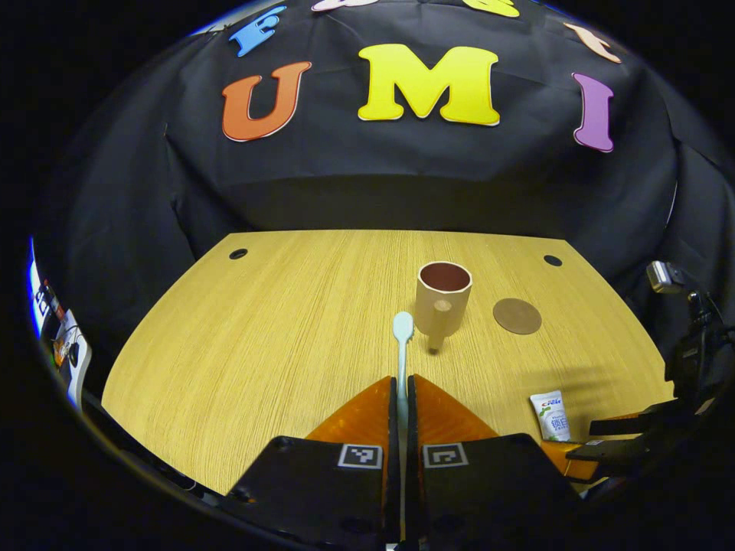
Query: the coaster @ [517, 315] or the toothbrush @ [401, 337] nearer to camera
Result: toothbrush
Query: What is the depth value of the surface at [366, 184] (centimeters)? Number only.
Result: 54.6
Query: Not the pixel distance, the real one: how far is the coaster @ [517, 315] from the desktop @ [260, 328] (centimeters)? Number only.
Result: 41.0
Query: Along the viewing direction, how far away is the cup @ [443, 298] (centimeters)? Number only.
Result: 27.6
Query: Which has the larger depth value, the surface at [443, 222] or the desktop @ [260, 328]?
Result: surface at [443, 222]
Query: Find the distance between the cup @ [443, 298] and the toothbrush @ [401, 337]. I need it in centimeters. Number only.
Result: 14.0
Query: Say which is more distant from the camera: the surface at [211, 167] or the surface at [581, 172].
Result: surface at [211, 167]
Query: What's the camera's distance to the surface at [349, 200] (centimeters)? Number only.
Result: 57.7
